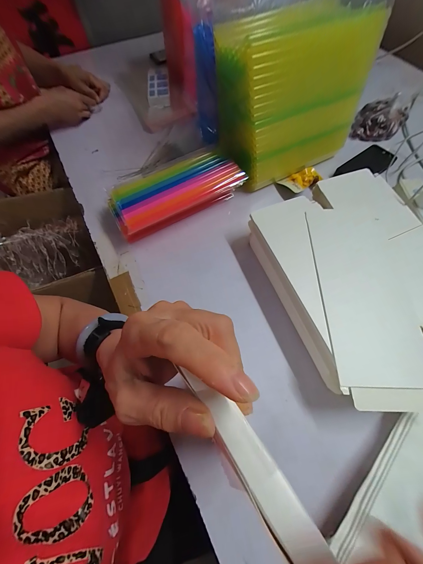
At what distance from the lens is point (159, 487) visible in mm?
330

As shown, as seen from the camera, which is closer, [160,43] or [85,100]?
[85,100]

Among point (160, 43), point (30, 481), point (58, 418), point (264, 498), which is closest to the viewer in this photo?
point (264, 498)

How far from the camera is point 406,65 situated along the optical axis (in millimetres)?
787

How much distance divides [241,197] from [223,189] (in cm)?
8.8

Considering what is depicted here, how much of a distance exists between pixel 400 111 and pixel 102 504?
100.2cm

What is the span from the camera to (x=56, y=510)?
167 millimetres

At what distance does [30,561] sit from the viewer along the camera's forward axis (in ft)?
0.452

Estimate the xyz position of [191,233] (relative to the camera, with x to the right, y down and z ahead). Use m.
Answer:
(-0.044, -0.110, 0.506)

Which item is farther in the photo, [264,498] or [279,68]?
[279,68]

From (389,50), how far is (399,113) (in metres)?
0.353

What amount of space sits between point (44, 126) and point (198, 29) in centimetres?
50.4

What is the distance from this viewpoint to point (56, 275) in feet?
1.932

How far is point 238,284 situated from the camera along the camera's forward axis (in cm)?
47.9

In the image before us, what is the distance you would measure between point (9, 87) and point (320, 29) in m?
0.749

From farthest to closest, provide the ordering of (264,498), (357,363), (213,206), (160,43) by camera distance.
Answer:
(160,43) > (213,206) > (357,363) > (264,498)

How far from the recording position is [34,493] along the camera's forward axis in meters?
0.161

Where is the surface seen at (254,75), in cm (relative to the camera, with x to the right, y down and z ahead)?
(7.1, -34.1, 37.2)

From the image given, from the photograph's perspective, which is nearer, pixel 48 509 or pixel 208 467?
pixel 48 509

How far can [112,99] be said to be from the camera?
0.687 meters

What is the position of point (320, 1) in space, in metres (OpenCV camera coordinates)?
(0.170, -0.435, 0.349)

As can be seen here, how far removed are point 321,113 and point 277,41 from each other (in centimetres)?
16.9

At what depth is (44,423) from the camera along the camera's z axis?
0.178 meters
